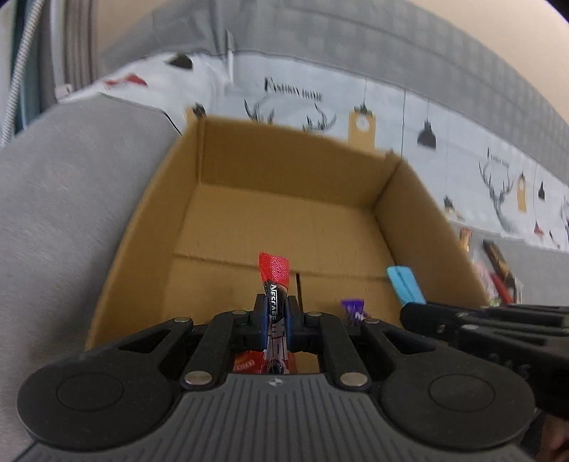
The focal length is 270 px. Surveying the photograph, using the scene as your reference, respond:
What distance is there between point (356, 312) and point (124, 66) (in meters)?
0.667

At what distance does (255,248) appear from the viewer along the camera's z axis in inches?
11.79

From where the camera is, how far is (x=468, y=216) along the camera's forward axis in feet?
1.696

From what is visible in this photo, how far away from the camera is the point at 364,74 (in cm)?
47.1

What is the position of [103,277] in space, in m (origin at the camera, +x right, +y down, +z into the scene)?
(-0.122, 0.027, 0.152)

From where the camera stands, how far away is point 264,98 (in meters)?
0.468

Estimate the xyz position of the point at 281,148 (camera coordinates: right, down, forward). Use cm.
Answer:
(0.1, -11.5, 32.6)

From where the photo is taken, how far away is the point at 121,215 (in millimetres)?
179

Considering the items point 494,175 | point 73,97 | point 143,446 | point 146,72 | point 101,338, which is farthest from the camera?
point 494,175

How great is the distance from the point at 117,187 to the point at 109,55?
1.774 ft

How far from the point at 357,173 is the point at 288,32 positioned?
35.1 cm

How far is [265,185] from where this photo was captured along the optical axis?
1.199ft

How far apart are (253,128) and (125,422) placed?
1.046 feet

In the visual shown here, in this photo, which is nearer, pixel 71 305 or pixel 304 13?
pixel 71 305

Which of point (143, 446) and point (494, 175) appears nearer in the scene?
point (143, 446)

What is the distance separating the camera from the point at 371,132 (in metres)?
0.502

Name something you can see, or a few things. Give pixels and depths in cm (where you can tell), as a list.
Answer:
- red-and-black Nescafe stick [274,284]: 15.3 cm
- purple-wrapped snack [352,310]: 24.7 cm
- orange-red packet [245,362]

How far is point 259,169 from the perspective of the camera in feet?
1.139
